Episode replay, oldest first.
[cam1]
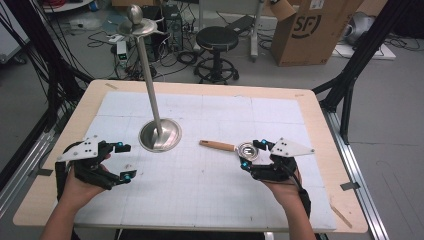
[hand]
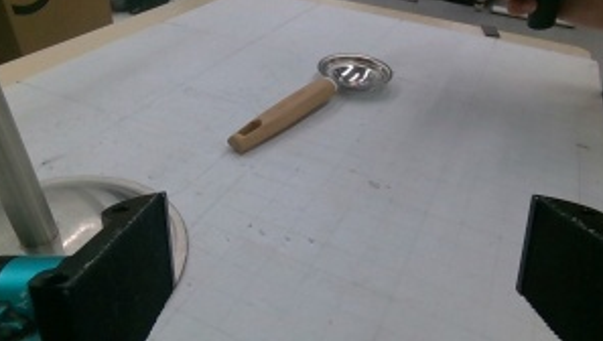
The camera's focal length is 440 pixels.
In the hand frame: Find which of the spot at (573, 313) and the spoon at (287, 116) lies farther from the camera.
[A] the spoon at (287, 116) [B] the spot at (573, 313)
[A]

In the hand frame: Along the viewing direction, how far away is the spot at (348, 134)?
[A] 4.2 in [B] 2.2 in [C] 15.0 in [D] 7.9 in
[C]

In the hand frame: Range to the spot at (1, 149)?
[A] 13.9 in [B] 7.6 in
[B]

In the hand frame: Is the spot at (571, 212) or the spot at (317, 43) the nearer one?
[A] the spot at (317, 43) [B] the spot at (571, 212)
[B]

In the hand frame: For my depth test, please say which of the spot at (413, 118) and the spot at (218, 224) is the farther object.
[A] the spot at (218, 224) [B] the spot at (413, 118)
[B]

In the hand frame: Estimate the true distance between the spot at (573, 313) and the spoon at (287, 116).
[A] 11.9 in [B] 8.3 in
[A]

